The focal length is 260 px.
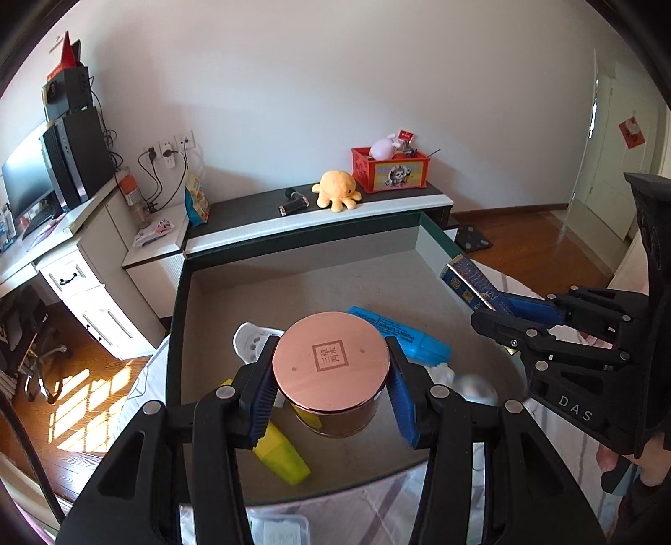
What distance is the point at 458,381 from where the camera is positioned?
0.529 feet

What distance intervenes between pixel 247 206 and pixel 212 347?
0.968 m

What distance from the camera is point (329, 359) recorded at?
95mm

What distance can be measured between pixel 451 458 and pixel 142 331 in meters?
1.182

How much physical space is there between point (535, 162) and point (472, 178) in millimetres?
812

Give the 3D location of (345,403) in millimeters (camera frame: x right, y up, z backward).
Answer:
(5, -44, -81)

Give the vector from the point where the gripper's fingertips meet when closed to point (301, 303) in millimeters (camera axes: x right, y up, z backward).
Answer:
(-29, 6, -135)

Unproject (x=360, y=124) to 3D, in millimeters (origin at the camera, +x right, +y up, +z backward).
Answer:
(145, 729, -1083)

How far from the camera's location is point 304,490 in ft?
0.448

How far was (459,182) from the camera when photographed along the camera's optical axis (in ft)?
4.780

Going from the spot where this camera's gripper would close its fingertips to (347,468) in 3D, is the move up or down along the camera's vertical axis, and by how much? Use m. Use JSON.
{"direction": "down", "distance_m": 0.105}

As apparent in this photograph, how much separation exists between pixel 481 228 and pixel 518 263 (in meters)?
0.402

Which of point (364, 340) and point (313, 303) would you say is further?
point (313, 303)

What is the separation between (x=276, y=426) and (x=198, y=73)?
1.210 metres

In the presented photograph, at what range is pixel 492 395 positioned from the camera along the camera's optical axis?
0.142 meters

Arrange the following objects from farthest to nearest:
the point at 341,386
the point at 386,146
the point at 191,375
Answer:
the point at 386,146 → the point at 191,375 → the point at 341,386

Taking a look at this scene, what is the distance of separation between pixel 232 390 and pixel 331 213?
961 mm

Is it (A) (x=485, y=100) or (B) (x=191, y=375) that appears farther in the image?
(A) (x=485, y=100)

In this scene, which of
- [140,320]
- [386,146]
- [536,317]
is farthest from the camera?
[386,146]

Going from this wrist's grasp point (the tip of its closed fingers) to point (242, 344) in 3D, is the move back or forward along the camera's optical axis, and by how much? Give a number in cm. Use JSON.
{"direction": "forward", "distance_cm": 4.4}

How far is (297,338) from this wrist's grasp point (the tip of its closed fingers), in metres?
0.032

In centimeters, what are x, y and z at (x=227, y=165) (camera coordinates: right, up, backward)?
(-47.2, 50.8, -104.1)

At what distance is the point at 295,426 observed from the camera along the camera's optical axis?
0.575 feet

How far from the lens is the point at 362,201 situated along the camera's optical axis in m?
1.054

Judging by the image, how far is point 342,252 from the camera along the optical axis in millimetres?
295

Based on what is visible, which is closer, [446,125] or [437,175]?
[446,125]

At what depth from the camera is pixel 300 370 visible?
0.091 metres
